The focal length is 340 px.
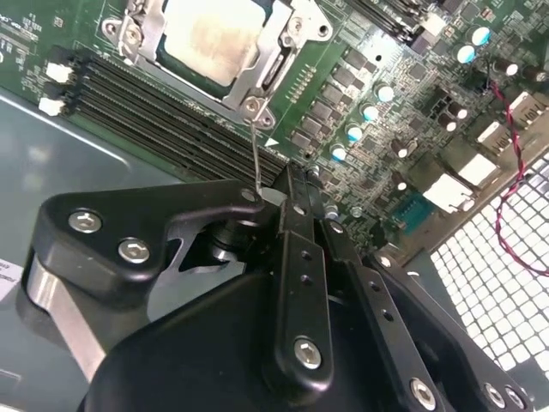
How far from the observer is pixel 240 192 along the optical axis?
4.30 inches

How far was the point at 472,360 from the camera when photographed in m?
0.08

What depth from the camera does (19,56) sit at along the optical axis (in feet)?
0.60

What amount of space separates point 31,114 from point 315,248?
19.1 centimetres

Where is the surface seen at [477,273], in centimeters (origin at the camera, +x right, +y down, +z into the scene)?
(9.9, 3.4, 16.4)

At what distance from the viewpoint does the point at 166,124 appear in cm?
19.9

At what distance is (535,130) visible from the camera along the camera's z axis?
170mm

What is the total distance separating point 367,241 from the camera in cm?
24.0

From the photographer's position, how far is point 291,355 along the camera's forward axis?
60mm

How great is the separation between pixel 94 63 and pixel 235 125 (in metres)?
0.08

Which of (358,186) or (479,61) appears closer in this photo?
(479,61)

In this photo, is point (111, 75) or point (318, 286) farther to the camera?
point (111, 75)

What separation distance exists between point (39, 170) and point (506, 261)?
0.26m

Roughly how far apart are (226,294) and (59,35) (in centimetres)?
18.1

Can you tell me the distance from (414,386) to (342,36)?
0.528 ft

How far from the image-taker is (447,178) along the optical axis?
0.18 meters

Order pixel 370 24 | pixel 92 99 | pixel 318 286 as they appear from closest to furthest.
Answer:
1. pixel 318 286
2. pixel 370 24
3. pixel 92 99

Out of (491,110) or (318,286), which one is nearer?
(318,286)

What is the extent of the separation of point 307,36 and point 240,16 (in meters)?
0.03

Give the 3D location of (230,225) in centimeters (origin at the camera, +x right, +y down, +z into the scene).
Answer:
(-1.3, 0.6, 10.5)

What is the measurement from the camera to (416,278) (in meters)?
0.20

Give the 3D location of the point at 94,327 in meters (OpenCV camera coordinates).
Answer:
(-0.033, 0.023, 0.063)

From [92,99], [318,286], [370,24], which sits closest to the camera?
[318,286]
